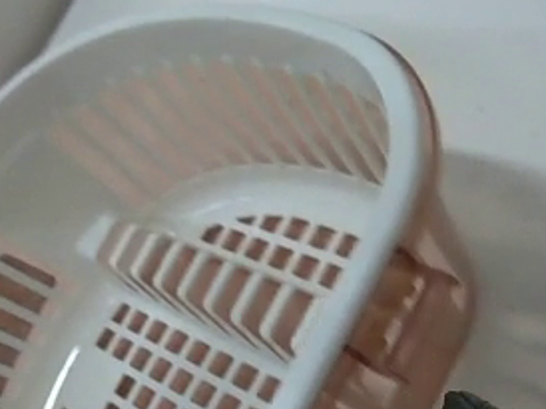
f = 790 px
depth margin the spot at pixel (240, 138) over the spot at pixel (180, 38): 7 cm
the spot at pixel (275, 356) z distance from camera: 47 cm
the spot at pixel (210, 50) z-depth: 43 cm
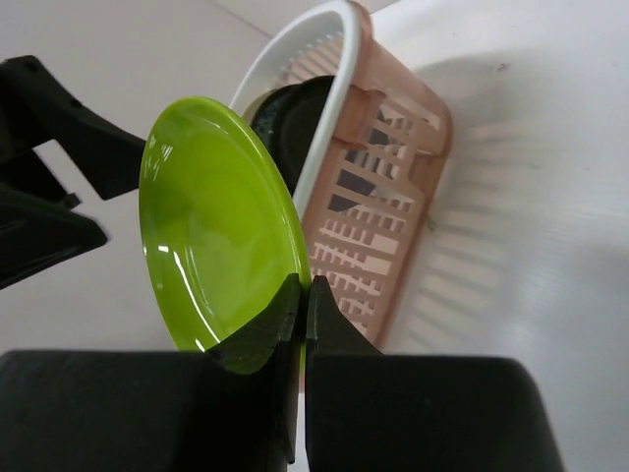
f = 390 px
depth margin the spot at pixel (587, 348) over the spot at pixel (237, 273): 7 cm
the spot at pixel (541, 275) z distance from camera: 30 cm
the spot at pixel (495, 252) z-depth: 33 cm
